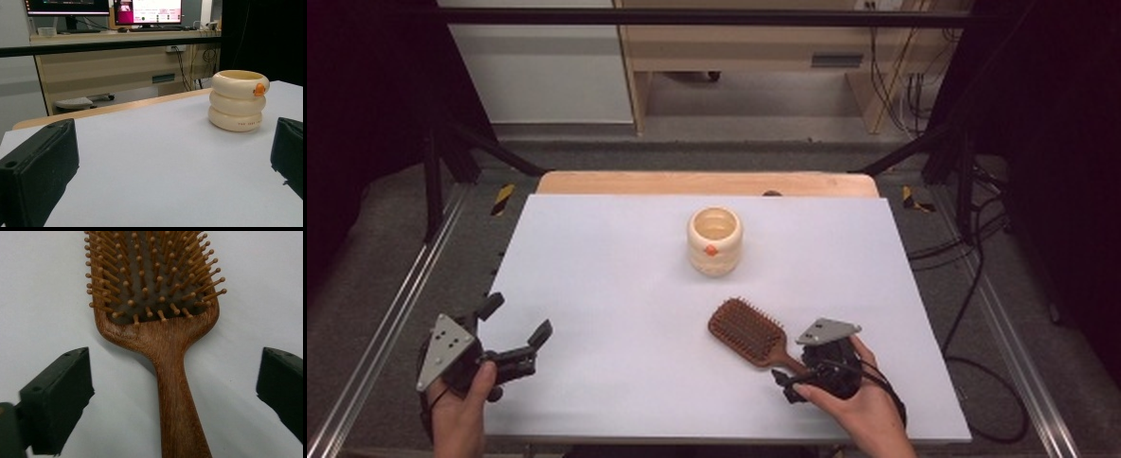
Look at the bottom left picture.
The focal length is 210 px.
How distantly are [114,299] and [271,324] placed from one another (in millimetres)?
112

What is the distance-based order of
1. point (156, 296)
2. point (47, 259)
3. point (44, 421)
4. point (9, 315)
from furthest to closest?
point (47, 259) > point (9, 315) > point (156, 296) > point (44, 421)

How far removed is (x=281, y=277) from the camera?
16.3 cm

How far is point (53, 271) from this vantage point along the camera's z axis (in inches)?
6.44

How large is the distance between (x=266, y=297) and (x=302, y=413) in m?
0.113

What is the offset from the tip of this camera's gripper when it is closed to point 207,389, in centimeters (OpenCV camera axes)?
(2.4, 2.2, 1.6)

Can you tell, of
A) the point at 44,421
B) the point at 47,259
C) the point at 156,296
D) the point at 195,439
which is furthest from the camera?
the point at 47,259

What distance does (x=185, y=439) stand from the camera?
103 millimetres

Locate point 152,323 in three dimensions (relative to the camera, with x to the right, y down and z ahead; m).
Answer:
(0.000, -0.013, 0.126)

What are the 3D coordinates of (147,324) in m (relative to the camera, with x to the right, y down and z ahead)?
(-0.003, -0.012, 0.126)

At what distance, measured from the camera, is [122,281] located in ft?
0.401

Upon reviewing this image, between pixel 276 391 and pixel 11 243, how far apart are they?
0.219 m

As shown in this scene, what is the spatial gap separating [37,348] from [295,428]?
0.480ft

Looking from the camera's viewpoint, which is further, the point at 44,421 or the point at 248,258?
the point at 248,258

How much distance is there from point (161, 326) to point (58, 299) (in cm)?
8.4

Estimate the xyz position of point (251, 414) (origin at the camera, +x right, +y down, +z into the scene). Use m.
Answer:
(0.060, 0.043, 0.122)

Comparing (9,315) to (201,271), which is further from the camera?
(9,315)

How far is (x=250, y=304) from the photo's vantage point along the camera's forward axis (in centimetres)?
15.3

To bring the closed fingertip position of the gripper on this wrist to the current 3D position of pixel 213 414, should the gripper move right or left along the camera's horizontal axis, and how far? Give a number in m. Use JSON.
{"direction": "right", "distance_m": 0.026}

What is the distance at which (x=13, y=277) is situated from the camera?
161 mm

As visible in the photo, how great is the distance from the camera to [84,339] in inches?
5.57

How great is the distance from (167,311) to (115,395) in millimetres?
61

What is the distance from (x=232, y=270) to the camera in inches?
6.53

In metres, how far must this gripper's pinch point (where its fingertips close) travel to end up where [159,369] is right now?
0.012

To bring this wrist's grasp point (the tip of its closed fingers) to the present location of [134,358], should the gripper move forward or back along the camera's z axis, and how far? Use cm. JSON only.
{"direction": "forward", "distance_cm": 2.5}

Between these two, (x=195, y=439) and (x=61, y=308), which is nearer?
(x=195, y=439)

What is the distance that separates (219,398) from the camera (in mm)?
126
